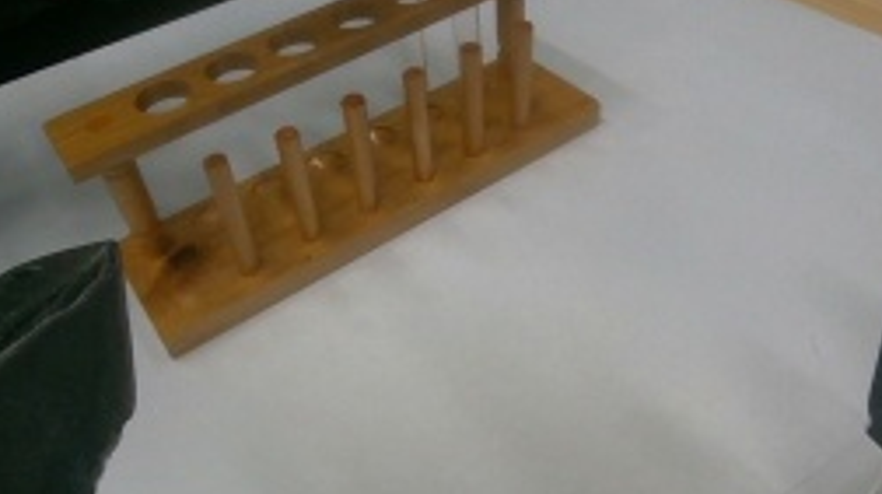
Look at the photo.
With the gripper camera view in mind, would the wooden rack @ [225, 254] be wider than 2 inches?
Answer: Yes
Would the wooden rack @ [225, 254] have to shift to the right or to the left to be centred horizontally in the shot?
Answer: Right
